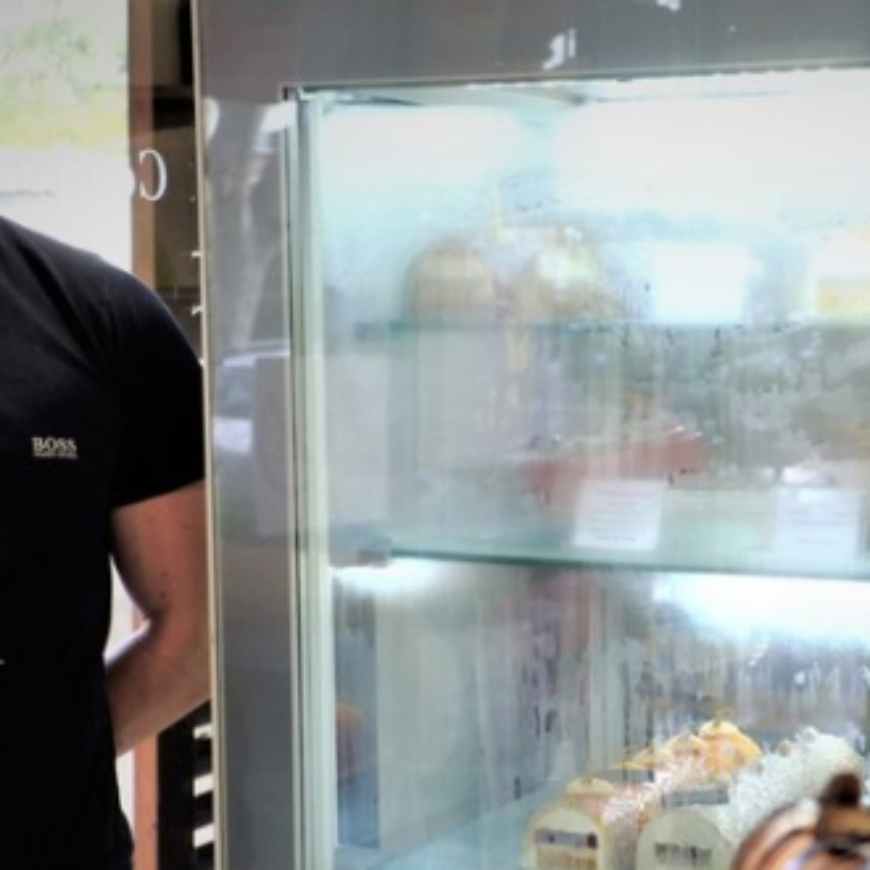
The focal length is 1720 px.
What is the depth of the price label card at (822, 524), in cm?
145.7
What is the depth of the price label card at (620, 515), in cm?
157.3
